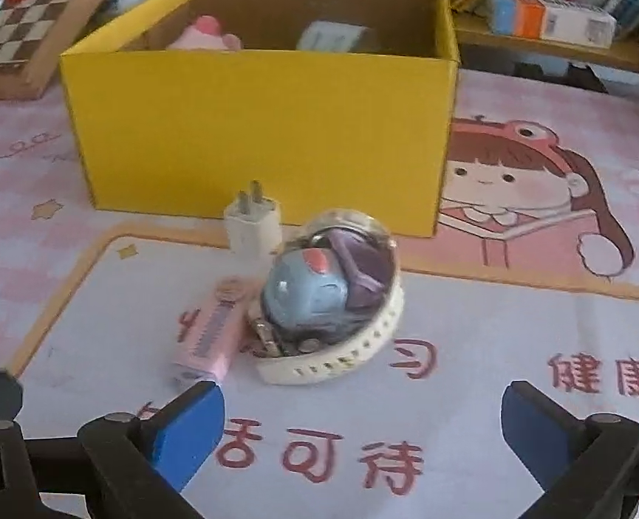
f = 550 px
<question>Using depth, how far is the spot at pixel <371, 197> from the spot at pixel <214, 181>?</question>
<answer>about 9.7 centimetres</answer>
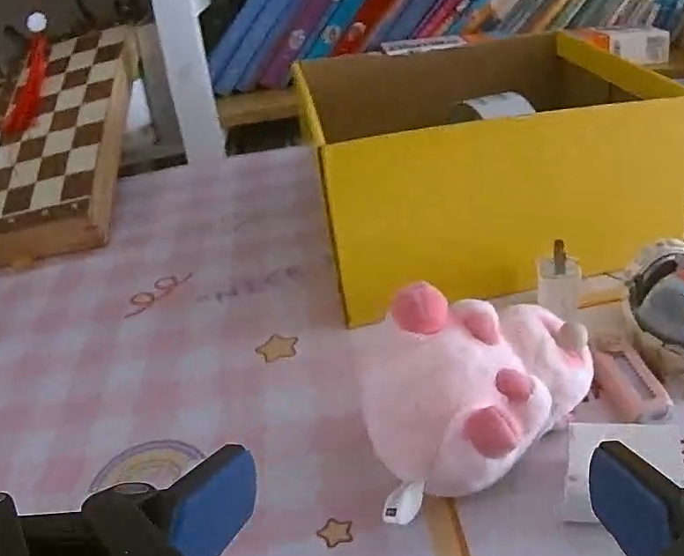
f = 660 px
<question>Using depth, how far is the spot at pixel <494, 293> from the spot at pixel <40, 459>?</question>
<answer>about 29.0 centimetres</answer>
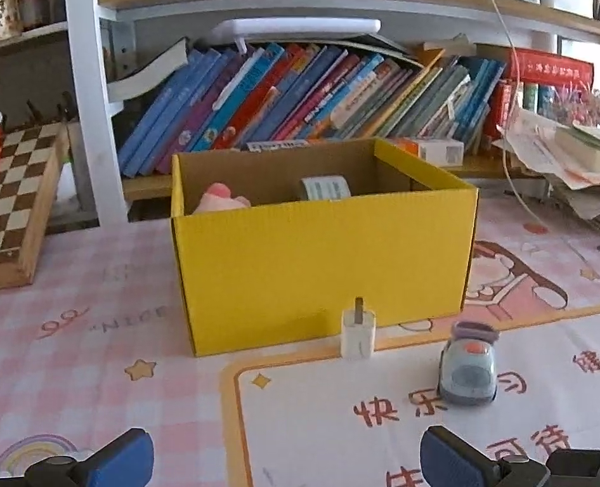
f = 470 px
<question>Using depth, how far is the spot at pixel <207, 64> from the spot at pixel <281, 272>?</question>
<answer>about 45.2 centimetres</answer>
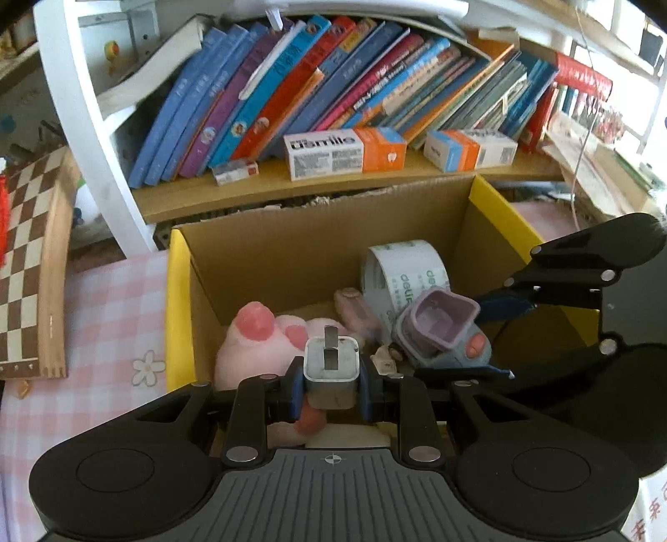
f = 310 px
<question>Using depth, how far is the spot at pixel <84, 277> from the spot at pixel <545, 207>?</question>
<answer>about 67.8 centimetres</answer>
